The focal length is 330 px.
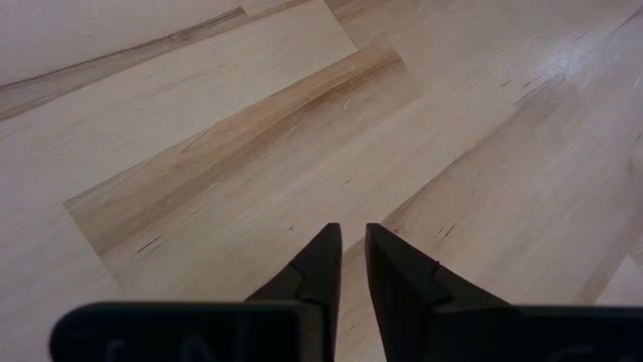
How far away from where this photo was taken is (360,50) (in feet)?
0.685

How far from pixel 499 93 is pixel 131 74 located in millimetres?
243

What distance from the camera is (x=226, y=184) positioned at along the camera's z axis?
0.162 m

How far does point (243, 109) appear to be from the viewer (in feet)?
0.571

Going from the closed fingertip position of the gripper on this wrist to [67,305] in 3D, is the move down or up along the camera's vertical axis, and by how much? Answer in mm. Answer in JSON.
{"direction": "down", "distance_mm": 30}

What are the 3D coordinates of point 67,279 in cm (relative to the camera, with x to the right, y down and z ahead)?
(-10.5, 3.9, 13.2)

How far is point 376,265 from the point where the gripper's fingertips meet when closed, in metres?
0.021

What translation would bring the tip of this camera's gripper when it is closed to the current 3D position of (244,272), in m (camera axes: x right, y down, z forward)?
(-0.048, 0.023, 0.047)

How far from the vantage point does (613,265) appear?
24.3 cm

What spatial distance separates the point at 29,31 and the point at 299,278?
0.576 feet

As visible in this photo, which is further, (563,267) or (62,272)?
(563,267)

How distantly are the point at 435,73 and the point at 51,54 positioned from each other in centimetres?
21.8

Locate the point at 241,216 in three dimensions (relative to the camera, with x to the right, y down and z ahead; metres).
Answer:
(-0.041, 0.016, 0.162)

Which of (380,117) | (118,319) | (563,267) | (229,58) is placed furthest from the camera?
(563,267)

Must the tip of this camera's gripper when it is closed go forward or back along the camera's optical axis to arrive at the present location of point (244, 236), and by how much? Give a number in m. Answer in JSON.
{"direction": "forward", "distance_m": 0.050}

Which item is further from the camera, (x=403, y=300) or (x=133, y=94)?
(x=133, y=94)

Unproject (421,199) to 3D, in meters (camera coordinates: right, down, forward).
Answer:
(0.060, 0.009, 0.199)

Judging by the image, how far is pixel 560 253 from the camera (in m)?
0.228

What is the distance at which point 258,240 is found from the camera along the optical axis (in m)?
0.162

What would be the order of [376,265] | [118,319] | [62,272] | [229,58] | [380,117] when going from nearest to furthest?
[118,319]
[376,265]
[62,272]
[229,58]
[380,117]

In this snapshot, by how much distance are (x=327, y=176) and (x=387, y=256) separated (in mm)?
106

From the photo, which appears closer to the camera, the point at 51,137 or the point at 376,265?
the point at 376,265

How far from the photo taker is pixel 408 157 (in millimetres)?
203

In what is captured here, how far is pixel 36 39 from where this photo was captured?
0.147m

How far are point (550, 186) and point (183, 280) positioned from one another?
25.3cm

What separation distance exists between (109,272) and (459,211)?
7.58 inches

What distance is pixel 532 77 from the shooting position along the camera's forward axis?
0.262 metres
